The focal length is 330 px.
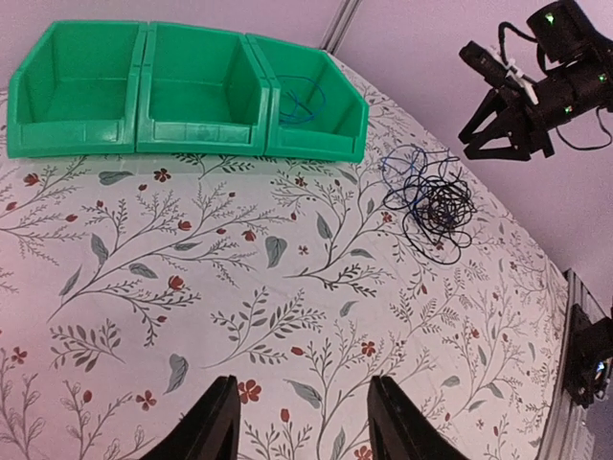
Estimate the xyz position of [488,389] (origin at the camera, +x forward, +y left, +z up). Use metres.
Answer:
(0.265, -0.186, -0.165)

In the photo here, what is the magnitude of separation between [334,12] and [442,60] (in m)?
0.27

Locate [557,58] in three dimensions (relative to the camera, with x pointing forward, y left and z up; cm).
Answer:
(25.5, -28.4, 18.6)

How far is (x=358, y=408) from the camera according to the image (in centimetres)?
21.6

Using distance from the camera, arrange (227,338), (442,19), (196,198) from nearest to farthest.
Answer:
(227,338) → (196,198) → (442,19)

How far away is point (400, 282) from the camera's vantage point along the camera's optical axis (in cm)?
31.0

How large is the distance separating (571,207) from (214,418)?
68.3 centimetres

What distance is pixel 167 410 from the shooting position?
0.17 metres

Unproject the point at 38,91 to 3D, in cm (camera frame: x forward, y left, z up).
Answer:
(23.1, 26.2, 13.3)

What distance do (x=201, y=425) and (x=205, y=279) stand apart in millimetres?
178

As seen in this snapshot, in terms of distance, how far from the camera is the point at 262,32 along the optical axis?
0.55 metres

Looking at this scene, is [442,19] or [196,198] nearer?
[196,198]

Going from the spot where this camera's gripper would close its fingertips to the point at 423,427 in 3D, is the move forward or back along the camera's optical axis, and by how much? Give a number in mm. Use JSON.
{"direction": "back", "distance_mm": 31}

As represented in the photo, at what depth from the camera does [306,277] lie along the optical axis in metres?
0.27

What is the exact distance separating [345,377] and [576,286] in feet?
1.85

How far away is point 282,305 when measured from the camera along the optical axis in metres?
0.25

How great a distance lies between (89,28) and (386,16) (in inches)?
22.59

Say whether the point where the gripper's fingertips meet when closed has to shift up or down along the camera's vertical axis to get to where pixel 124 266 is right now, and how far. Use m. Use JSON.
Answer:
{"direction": "up", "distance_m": 0.021}

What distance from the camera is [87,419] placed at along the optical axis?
0.14 meters

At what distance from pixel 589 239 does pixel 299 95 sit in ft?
2.00

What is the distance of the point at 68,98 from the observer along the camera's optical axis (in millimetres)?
285

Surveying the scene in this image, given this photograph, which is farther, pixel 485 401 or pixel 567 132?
pixel 567 132

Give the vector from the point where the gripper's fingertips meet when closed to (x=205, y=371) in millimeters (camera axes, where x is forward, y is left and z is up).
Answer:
(101, 65, -45)

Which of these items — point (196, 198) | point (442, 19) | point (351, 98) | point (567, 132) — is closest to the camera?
point (196, 198)

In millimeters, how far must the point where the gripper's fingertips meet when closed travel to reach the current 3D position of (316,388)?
139

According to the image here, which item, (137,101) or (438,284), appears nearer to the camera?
(137,101)

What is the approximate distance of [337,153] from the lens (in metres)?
0.34
